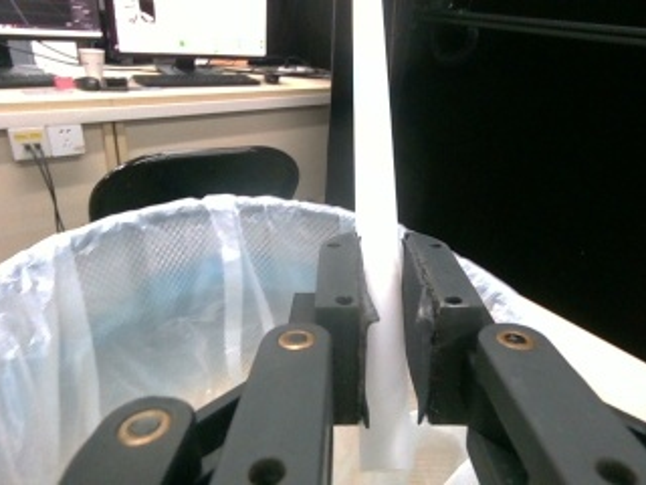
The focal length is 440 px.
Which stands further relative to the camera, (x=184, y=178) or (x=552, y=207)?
(x=552, y=207)

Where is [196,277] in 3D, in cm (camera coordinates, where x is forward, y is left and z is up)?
(26.9, 7.7, -2.2)

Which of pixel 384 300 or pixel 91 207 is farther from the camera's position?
pixel 91 207

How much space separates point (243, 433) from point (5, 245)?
1.408m

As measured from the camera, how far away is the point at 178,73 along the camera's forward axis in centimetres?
159.2

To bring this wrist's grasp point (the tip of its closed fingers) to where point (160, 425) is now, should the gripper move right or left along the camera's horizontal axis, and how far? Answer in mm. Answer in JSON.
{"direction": "left", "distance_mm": 35}

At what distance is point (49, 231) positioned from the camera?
124.3 cm

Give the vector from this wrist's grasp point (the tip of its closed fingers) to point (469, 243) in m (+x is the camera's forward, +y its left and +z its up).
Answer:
(1.445, -0.513, 0.003)

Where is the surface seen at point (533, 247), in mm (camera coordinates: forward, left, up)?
(1381, -679, -16)

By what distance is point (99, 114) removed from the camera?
1202 mm

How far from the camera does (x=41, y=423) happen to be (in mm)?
181

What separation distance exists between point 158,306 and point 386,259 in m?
0.195

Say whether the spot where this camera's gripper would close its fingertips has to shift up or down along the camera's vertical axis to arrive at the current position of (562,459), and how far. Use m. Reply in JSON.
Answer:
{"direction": "down", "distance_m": 0.018}

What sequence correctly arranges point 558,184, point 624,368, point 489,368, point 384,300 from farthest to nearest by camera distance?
point 558,184 → point 624,368 → point 384,300 → point 489,368

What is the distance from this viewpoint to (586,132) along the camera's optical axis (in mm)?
1189

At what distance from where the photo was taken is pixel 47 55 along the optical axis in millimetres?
1453

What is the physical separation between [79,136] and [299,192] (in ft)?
2.970

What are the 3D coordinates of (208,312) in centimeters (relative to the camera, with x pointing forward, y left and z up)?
(28.3, 7.3, -4.5)

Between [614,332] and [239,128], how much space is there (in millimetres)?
1372

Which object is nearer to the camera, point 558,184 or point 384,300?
point 384,300

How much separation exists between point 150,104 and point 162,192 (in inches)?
22.27

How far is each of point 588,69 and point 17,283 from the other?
53.88 inches

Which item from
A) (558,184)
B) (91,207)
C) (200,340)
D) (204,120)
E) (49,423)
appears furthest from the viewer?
(204,120)

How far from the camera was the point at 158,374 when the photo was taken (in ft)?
0.908

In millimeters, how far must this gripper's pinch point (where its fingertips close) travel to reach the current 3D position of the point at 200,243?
174

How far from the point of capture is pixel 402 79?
150.5 centimetres

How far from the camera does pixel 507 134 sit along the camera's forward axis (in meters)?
1.357
